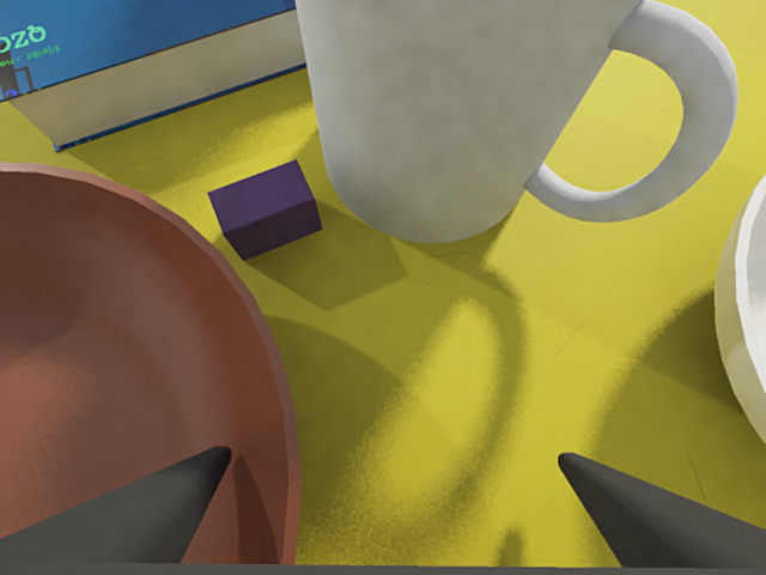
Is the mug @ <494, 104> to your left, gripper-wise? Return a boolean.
false

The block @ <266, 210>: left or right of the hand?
Left, that's it.

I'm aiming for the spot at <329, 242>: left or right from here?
I'd say left.

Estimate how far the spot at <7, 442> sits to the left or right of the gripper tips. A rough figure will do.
I'd say 5 in to the left.

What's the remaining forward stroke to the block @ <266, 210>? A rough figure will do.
Still 1 in.

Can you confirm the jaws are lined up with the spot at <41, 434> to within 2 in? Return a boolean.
false

